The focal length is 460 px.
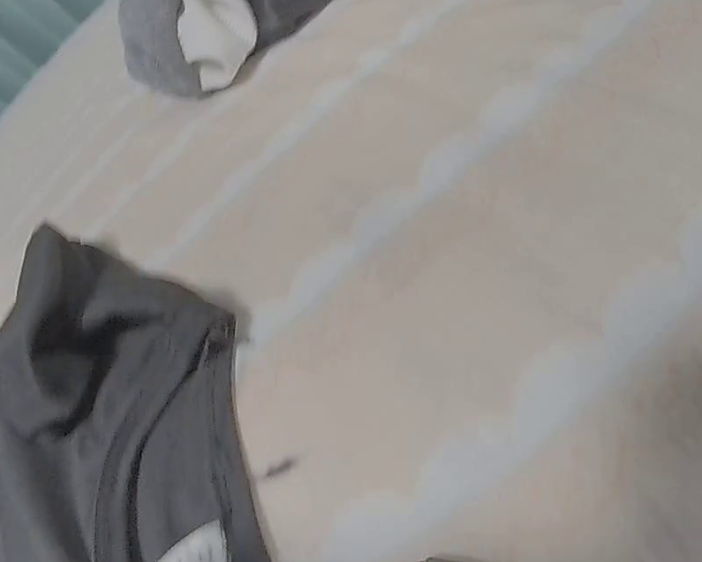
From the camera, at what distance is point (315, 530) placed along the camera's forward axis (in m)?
0.107

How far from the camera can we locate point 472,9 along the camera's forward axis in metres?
0.201

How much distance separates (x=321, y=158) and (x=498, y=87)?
0.236 ft

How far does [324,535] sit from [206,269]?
0.115 m

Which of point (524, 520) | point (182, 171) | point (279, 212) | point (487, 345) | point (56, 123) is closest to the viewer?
point (524, 520)

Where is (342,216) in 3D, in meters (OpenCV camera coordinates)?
(-0.003, -0.022, 0.165)

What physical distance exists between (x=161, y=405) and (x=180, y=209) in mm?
107

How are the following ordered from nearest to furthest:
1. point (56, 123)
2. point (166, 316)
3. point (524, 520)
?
point (524, 520) < point (166, 316) < point (56, 123)

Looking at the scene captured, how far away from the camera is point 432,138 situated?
0.549ft

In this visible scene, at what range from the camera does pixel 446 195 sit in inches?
5.92

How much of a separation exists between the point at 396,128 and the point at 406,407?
4.23 inches

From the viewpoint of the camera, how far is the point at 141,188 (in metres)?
0.249

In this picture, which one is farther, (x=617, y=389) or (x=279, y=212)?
(x=279, y=212)

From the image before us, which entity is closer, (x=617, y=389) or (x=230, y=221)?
(x=617, y=389)

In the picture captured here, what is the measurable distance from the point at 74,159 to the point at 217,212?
24.1cm

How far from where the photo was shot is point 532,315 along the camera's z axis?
0.118 meters

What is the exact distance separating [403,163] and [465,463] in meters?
0.103

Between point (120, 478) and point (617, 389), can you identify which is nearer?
point (617, 389)

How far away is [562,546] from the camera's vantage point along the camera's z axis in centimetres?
8.7

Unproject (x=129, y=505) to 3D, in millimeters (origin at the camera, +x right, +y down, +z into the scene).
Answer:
(-70, 74, 127)

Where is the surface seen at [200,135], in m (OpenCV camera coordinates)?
(-0.081, -0.085, 0.249)

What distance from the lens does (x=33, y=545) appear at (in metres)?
0.123

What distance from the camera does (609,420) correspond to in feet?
0.320
